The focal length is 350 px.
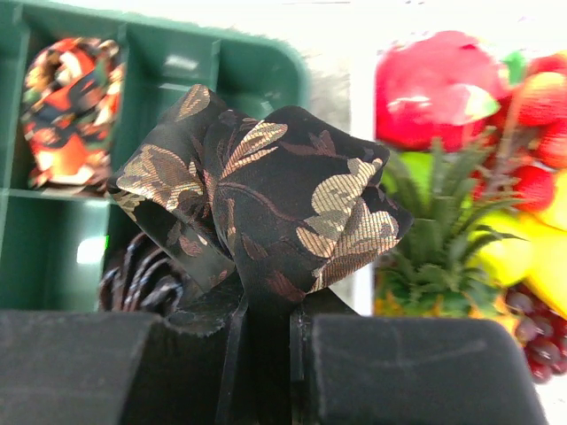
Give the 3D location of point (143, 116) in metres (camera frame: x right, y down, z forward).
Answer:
(-0.115, -0.073, 0.270)

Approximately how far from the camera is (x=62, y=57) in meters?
0.222

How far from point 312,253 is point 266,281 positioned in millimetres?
13

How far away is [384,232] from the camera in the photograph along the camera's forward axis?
0.092 metres

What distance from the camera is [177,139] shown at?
0.102 meters

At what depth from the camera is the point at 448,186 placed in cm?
20.4

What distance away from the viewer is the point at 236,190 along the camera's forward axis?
88 mm

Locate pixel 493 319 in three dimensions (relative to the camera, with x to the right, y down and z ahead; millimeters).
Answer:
(123, 65, 208)

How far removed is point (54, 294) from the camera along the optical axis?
0.876 feet

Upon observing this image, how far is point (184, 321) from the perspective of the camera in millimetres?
71

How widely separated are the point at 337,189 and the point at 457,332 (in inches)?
2.22

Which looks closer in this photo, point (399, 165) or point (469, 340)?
point (469, 340)

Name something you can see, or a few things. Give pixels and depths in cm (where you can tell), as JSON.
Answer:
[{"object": "green plastic compartment tray", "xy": [257, 75], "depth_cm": 26.8}, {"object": "patterned tie", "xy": [266, 195]}]

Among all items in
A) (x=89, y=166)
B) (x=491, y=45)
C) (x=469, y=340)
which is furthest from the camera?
(x=491, y=45)

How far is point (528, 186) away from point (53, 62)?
13.93 inches

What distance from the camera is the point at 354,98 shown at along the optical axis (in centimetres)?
22.5

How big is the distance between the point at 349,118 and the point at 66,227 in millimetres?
251

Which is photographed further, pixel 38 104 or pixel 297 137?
pixel 38 104
